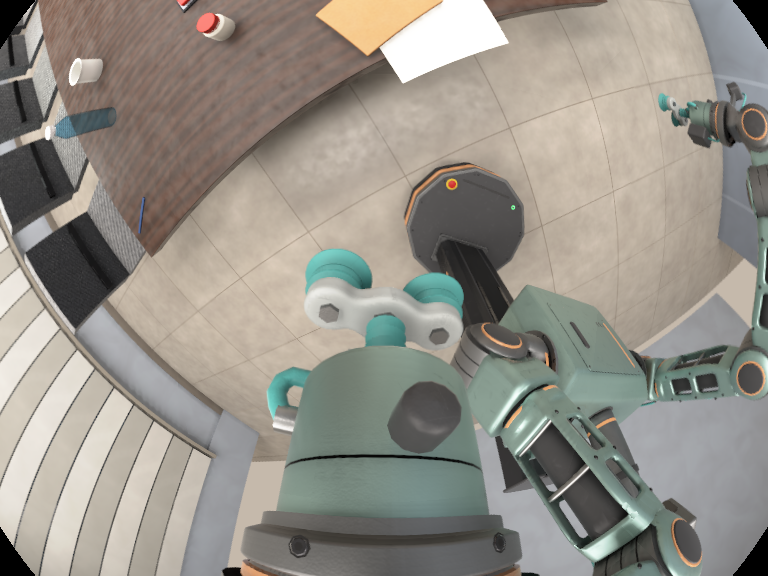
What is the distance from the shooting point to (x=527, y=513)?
168.8 cm

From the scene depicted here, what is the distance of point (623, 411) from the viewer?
35.2 centimetres

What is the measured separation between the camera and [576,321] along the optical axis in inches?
17.02

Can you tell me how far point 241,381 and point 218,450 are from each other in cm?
104.1

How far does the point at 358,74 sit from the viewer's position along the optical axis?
46.1cm

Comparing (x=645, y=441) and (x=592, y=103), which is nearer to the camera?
(x=592, y=103)

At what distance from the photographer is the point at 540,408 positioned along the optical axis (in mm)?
239

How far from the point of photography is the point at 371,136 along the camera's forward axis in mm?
1157

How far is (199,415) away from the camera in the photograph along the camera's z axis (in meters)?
2.335

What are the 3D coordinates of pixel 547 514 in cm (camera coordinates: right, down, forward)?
(151.3, 209.6, 157.0)

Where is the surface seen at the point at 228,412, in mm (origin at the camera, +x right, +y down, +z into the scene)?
(-1870, 1497, 2672)

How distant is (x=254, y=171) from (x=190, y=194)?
76.1 centimetres

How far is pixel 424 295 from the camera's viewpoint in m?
0.124

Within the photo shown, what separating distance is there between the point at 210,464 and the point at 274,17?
3453mm

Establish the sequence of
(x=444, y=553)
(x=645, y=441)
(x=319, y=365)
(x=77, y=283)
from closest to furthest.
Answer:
(x=444, y=553) → (x=319, y=365) → (x=77, y=283) → (x=645, y=441)

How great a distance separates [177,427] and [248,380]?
109.4cm

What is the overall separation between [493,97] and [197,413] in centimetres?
373.3

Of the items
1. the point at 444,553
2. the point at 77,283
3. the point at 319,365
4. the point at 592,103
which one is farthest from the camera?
the point at 592,103

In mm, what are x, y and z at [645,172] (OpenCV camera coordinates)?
(1745, -771, 1097)

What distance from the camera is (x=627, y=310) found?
1745 millimetres

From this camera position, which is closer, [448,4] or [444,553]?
[444,553]

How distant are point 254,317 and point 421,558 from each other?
2010mm
